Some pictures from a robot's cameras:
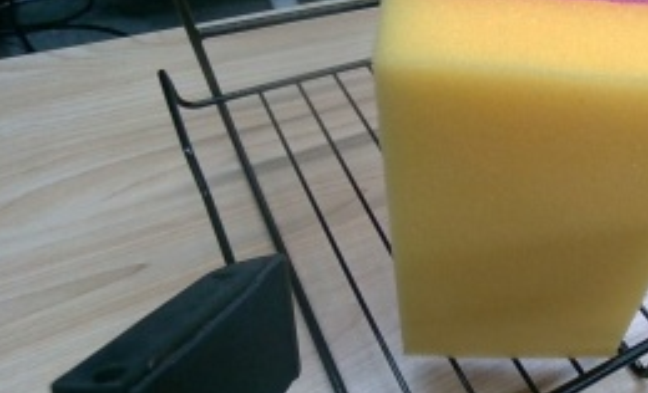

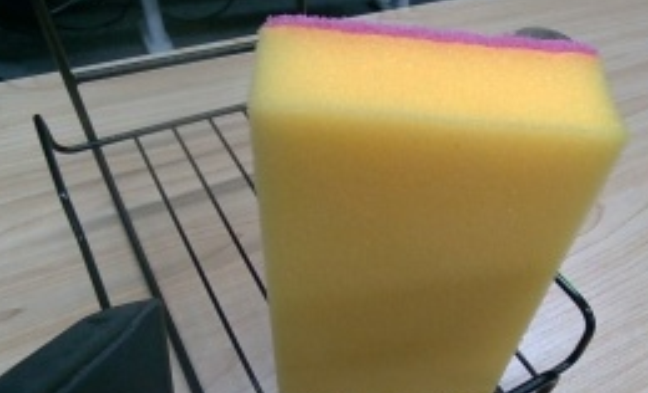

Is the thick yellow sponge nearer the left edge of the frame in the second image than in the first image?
yes
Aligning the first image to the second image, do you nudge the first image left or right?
left
